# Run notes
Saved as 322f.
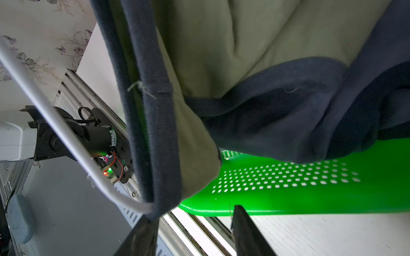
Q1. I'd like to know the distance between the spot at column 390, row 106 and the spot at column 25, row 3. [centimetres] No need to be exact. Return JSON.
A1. {"value_cm": 68}

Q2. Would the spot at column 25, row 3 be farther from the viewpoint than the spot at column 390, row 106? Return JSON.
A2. {"value": true}

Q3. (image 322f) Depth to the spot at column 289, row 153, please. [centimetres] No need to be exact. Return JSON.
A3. {"value_cm": 16}

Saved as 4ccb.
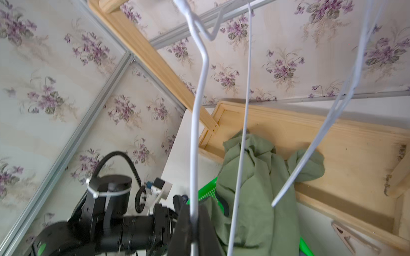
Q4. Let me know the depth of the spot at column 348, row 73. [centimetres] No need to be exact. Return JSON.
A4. {"value_cm": 52}

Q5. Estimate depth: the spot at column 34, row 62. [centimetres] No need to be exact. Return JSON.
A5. {"value_cm": 45}

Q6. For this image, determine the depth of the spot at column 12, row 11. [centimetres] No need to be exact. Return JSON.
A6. {"value_cm": 41}

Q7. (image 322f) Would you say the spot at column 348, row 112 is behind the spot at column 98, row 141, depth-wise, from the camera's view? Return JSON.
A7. {"value": false}

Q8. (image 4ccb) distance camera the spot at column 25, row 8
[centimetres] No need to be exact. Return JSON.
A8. {"value_cm": 42}

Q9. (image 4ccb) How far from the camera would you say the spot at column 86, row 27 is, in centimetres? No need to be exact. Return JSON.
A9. {"value_cm": 55}

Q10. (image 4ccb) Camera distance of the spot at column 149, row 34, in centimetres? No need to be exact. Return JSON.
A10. {"value_cm": 61}

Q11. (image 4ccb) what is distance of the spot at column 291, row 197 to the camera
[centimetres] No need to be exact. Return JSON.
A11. {"value_cm": 42}

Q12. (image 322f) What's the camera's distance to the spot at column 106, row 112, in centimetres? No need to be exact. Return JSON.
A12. {"value_cm": 40}

